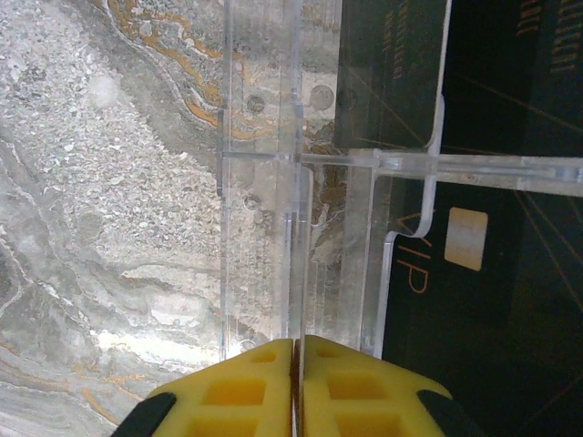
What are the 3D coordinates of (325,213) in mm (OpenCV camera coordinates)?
(13, -2, 138)

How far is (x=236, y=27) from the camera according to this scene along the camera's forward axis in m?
0.129

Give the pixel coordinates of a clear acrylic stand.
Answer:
(264, 164)

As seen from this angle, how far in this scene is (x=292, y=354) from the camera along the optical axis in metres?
0.083

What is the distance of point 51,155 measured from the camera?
142 mm

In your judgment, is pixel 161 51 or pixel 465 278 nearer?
pixel 465 278

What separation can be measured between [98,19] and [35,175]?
0.218 ft

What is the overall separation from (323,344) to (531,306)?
0.144 feet

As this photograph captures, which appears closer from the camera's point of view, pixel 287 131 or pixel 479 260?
pixel 479 260

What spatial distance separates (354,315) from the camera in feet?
0.456

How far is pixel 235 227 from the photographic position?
0.142m

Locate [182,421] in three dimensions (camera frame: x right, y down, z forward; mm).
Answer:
(-18, 32, 56)

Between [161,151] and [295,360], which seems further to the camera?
[161,151]

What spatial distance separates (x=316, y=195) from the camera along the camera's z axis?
137mm

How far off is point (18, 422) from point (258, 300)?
13.1 centimetres

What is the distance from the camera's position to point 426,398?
2.40 inches

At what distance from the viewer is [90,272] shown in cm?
15.0

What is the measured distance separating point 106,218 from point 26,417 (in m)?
0.107
